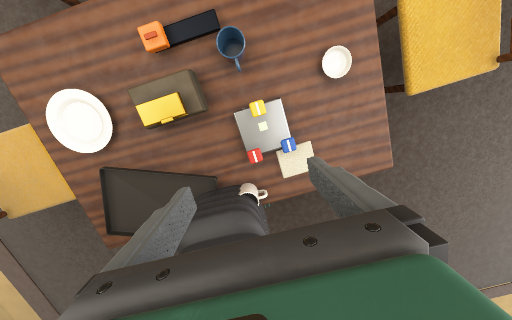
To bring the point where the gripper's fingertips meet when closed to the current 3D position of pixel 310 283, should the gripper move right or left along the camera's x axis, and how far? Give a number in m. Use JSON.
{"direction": "right", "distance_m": 0.019}

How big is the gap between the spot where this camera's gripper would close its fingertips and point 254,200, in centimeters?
58.1

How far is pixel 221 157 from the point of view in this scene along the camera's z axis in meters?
0.77

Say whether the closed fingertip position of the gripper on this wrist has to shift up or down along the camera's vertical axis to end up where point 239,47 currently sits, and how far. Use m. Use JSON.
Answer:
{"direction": "up", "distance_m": 0.404}

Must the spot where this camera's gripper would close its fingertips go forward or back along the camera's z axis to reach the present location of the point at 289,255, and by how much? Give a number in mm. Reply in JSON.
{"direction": "back", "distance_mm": 124}

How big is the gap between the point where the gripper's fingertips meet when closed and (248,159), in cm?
59.5

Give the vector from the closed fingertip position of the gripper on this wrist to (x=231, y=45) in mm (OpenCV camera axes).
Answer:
(-78, -410, 478)

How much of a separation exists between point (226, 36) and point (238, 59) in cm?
8.1

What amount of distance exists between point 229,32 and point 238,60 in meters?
0.08

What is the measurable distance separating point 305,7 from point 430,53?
75.3cm

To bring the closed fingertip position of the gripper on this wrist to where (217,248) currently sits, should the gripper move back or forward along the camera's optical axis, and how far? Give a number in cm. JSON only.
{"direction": "back", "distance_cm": 11.2}

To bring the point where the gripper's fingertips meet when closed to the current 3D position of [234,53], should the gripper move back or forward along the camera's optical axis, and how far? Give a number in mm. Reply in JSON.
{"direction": "forward", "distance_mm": 485}

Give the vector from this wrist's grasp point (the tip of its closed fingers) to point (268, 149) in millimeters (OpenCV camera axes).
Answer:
(52, -62, 549)

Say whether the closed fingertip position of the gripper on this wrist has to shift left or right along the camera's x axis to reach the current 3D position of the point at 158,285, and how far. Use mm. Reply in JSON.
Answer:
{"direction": "left", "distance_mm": 25}

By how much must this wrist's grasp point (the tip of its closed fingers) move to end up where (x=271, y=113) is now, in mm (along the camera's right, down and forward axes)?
(60, -188, 513)

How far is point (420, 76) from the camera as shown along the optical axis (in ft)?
3.21

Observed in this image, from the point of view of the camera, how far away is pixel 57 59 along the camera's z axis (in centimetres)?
66.9

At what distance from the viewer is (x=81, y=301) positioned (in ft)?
0.21

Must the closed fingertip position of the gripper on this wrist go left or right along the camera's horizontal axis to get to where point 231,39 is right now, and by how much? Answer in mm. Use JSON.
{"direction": "left", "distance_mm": 77}

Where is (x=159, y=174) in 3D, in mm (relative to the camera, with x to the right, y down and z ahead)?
(-387, 58, 784)
